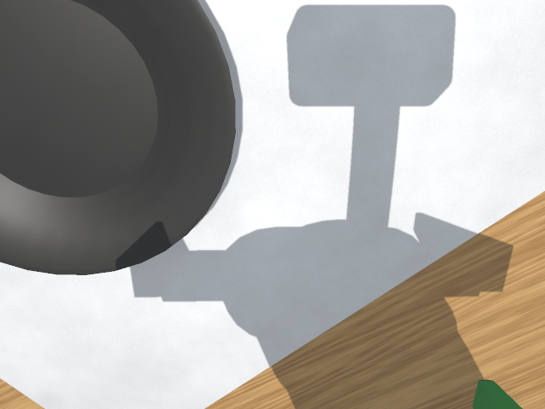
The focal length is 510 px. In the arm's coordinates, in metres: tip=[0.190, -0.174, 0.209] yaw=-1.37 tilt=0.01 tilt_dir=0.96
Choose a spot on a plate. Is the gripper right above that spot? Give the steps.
Plate: at (108, 130)
Spot straight below the gripper: (245, 133)
Gap right in the image ≈ -0.061 m
Gap up in the image ≈ 0.003 m
Image right, in the arm's axes = (cos(yaw), sin(yaw)) = (cos(-1.37), sin(-1.37)) = (0.199, -0.980)
Image up, in the arm's axes = (-sin(yaw), cos(yaw)) = (0.980, 0.199)
Move = gap right × image right + gap up × image up = -0.061 × (0.199, -0.980) + 0.003 × (0.980, 0.199) = (-0.009, 0.060) m
Target = tip + move = (0.190, -0.174) + (-0.009, 0.060) = (0.181, -0.114) m
Distance to move = √((-0.009)² + 0.060²) = 0.061 m
Lined up (within 0.02 m)? 0.061 ≥ 0.02, so no
